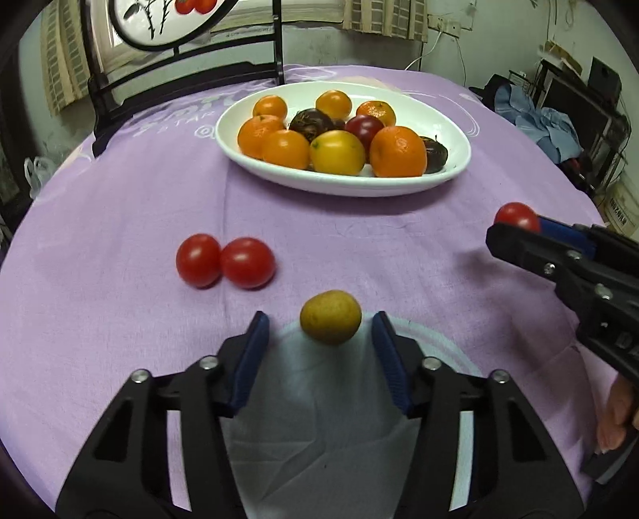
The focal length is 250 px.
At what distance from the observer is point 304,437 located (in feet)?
0.294

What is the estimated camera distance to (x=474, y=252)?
15.4cm

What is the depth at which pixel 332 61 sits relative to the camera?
0.787m

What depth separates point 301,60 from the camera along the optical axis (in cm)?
76.7

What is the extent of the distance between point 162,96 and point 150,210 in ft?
0.970

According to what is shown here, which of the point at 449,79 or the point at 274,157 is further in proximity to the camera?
the point at 449,79

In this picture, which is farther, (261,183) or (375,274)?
(261,183)

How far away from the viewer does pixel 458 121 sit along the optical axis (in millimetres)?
274

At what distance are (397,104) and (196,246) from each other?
295 mm

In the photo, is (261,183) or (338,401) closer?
(338,401)

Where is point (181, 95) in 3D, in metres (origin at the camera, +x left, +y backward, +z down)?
(0.236, -0.307, -0.271)

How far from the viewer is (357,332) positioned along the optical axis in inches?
4.77

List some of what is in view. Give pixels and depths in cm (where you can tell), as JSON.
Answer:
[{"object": "small yellow-green fruit", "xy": [330, 317], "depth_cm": 10.6}, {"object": "white oval plate", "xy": [344, 188], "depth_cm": 14.7}, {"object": "clear round plate", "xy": [320, 419]}, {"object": "dark wooden chair", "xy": [180, 80], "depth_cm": 28.9}]

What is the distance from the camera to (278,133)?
16.3 cm

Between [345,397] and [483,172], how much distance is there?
25.1 cm

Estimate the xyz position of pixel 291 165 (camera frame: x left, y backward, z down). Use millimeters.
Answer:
(20, -167, -63)

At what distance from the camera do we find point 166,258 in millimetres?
143

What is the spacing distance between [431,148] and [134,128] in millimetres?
452
